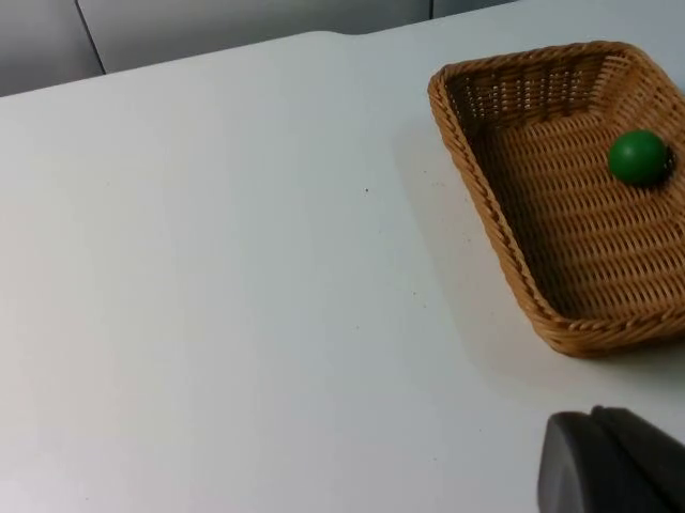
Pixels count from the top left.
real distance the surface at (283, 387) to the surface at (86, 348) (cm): 15.1
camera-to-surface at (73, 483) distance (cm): 41.8
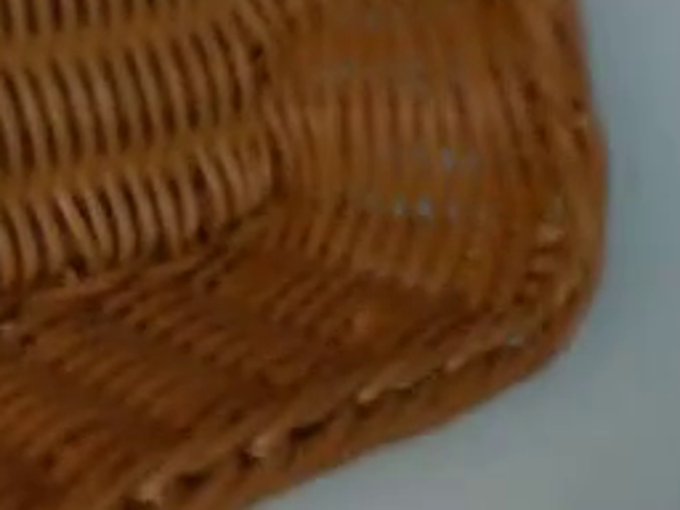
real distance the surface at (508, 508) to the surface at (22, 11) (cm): 15.6
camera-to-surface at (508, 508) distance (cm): 36.3
